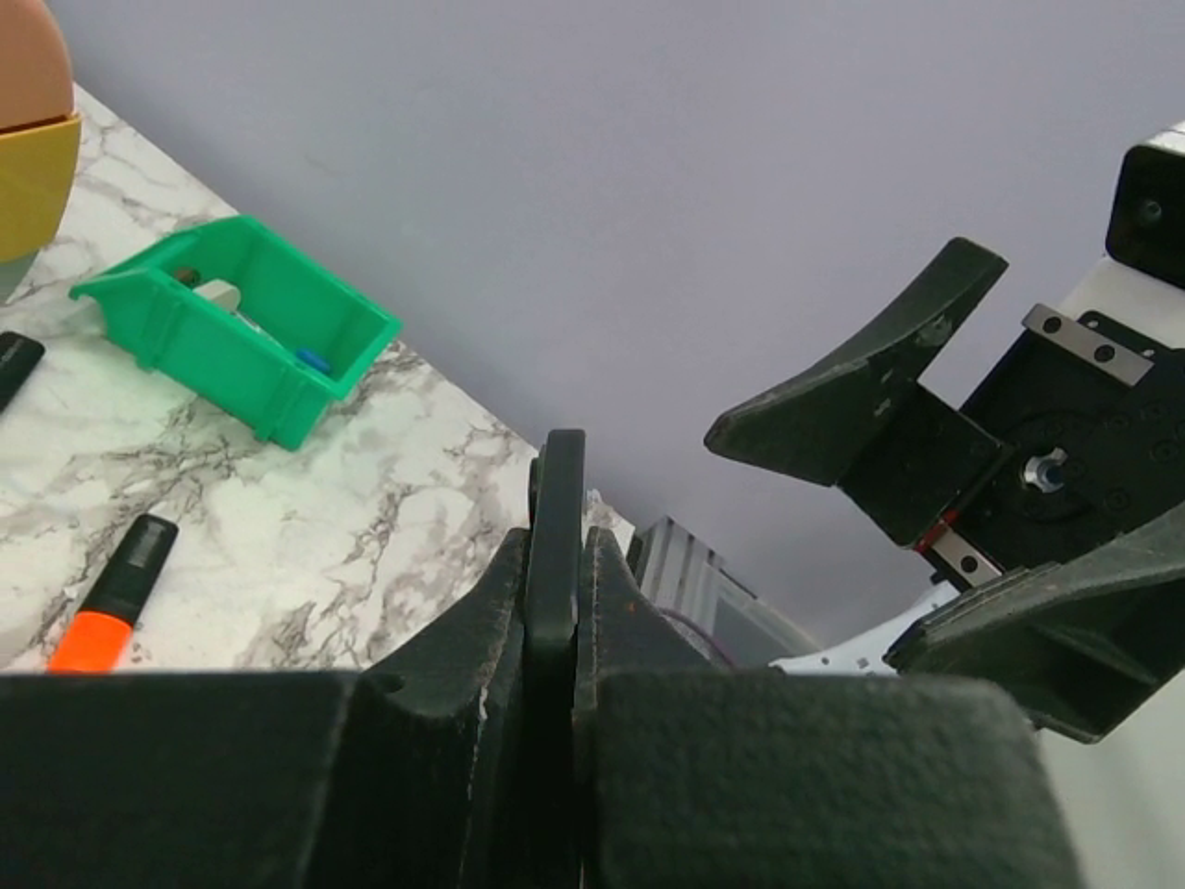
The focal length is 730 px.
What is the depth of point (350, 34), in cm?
60.2
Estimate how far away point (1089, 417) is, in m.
0.233
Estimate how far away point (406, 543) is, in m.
0.552
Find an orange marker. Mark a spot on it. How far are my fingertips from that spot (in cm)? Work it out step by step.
Where the fingertips would meet: pixel (565, 545), depth: about 14.9 cm
Orange marker: pixel (97, 638), depth: about 36.5 cm
Forward = object depth - fingertip depth = 36.5 - 14.9 = 21.6 cm
Right of the fingertips: about -24.8 cm
Down from the fingertips: about 7.5 cm
Straight-line distance = sqrt(forward^2 + right^2 + down^2) = sqrt(21.6^2 + (-24.8)^2 + 7.5^2) = 33.7 cm
